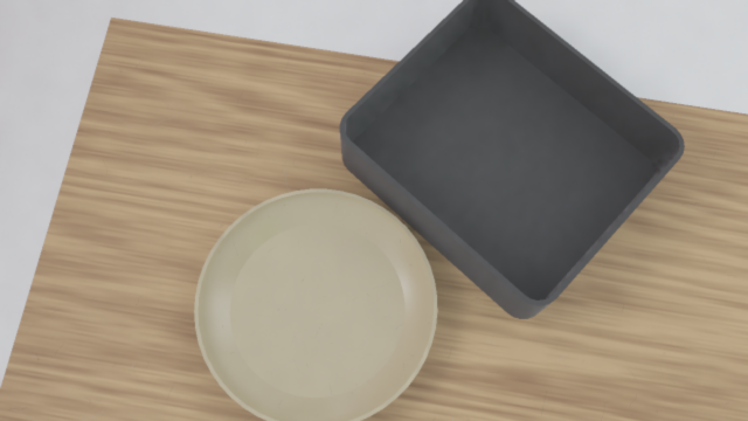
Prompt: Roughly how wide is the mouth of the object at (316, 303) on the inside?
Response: approx. 0.14m

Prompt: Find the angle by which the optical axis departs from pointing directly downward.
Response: approx. 17°

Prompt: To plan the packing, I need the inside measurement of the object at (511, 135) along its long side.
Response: approx. 0.16m

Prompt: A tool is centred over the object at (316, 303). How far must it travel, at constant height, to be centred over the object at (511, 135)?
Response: approx. 0.15m

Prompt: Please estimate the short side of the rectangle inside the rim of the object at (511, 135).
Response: approx. 0.14m

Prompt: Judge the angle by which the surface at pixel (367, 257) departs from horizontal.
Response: approx. 0°

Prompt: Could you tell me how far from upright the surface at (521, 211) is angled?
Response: approx. 90°

